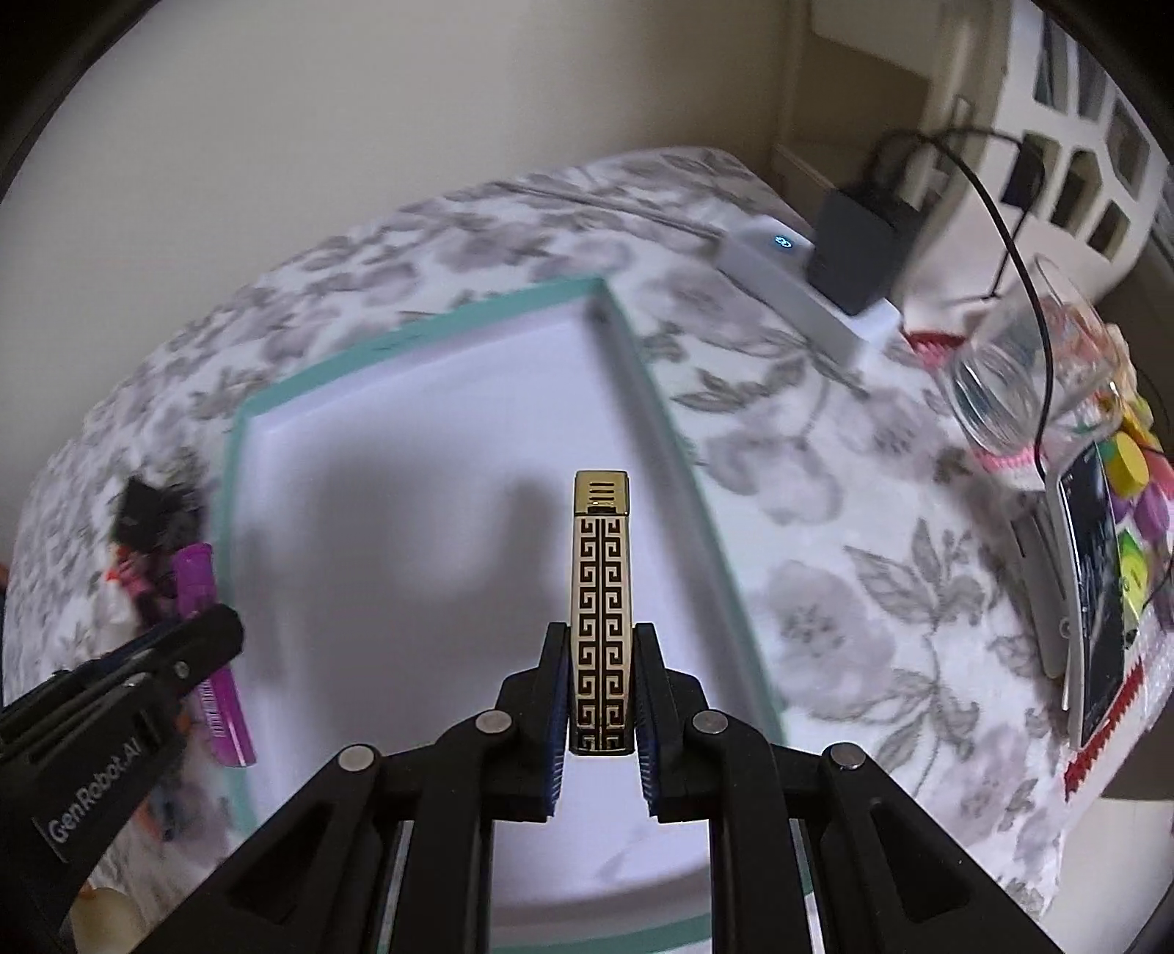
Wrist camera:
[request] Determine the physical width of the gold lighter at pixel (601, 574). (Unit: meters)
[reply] About 0.015 m.
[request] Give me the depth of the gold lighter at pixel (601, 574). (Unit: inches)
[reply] About 4.5 in.
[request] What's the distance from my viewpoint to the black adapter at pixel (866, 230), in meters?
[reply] About 0.148 m.
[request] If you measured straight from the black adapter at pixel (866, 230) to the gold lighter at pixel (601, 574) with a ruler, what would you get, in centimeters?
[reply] About 19.4 cm.
